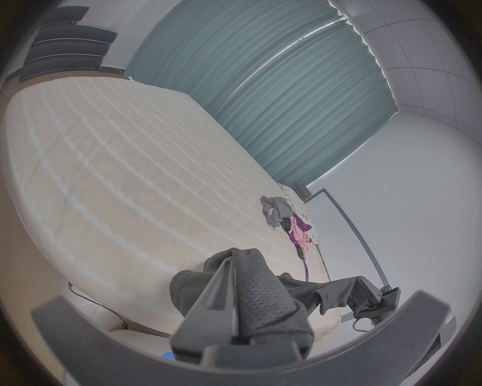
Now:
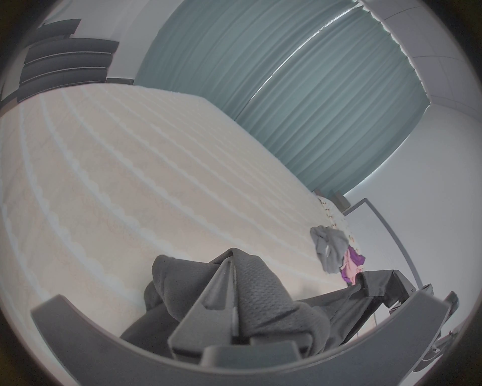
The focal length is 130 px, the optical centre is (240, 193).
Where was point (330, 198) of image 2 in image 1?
[293, 188]
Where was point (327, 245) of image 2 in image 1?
[271, 207]
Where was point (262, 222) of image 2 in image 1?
[219, 177]
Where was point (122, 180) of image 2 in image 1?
[143, 139]
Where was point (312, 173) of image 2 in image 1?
[277, 165]
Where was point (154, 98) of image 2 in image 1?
[152, 94]
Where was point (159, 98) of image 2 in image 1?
[155, 94]
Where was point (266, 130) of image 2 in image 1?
[239, 126]
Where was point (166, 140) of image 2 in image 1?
[163, 124]
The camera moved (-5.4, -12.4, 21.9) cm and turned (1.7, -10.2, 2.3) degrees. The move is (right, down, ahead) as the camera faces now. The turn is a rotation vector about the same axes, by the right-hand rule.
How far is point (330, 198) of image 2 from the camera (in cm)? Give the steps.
Match in image 1: (293, 188)
Lens distortion: too large to triangulate
Estimated depth ≈ 157.9 cm
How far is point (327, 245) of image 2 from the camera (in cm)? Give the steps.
Match in image 1: (271, 207)
Lens distortion: too large to triangulate
Estimated depth ≈ 45.7 cm
